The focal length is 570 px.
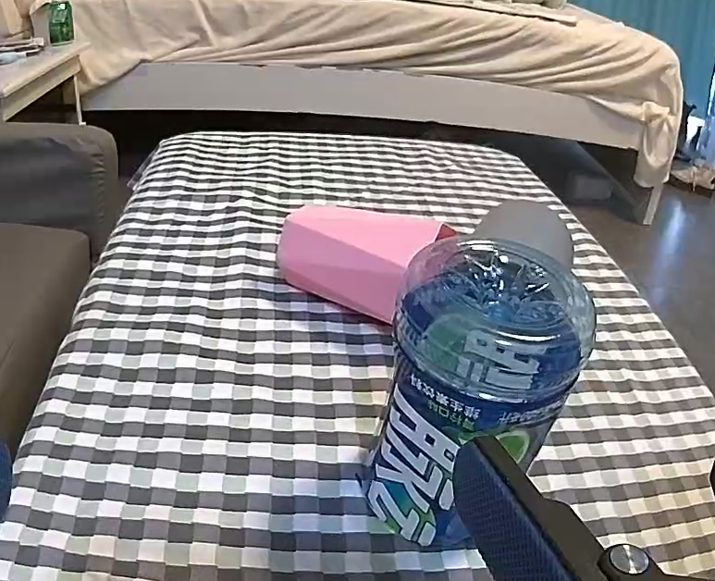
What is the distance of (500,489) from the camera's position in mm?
98

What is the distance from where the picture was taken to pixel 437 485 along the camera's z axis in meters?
0.195

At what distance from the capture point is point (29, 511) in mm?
195

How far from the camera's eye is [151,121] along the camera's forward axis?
1.558 metres

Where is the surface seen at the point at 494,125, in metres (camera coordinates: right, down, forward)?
(0.402, -0.456, 1.541)

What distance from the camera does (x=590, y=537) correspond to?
0.265ft

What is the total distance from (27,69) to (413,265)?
44.98 inches

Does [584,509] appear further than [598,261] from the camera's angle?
No

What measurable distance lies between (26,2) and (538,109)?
1.500 metres

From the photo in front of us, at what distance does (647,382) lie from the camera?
321mm

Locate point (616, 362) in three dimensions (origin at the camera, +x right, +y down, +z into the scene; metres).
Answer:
(0.167, 0.044, 0.334)

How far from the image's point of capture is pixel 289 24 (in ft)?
4.542

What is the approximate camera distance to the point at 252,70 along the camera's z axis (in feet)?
4.593

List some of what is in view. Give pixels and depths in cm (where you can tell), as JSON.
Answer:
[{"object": "blue clear plastic cup", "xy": [484, 389]}, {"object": "grey cup", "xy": [530, 227], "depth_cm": 32.0}, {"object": "pink cup", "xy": [359, 259], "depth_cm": 31.0}]

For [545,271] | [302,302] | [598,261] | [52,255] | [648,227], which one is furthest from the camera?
[648,227]

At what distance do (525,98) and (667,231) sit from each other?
748mm

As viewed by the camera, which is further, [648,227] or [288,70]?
[648,227]

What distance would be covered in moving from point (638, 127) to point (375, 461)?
1.698 m
